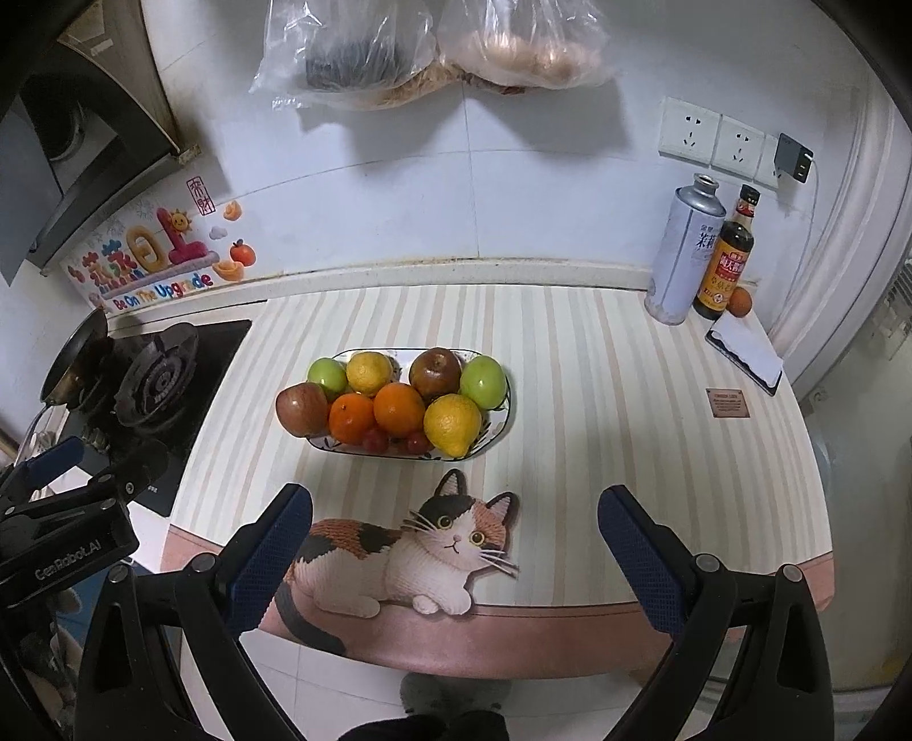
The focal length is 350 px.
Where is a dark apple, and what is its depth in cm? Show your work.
Location: (435, 371)
Edge pixels: (409, 381), (460, 365)
Size in the image = sqrt((460 - 409)**2 + (381 - 365)**2) = 53 px
Actual size ~ 6.3 cm
Distance = focal length * actual size / size in the image = 350 * 6.3 / 53 = 41.6 cm
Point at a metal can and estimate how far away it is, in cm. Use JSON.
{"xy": [698, 214], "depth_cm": 33.1}
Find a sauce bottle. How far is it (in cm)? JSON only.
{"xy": [736, 240], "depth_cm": 36.3}
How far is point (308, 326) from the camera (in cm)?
57.1
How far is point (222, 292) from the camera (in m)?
0.623
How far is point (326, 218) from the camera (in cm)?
49.8
